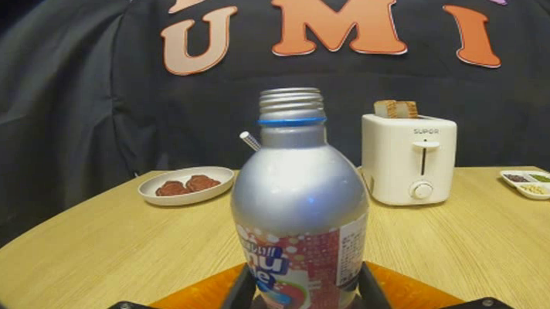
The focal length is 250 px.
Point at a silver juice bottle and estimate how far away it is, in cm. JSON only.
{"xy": [300, 194], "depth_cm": 9.9}
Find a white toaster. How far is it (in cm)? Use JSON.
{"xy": [406, 144], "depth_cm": 33.5}
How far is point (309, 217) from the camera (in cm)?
9.8
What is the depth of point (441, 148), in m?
0.321
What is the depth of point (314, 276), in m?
0.110
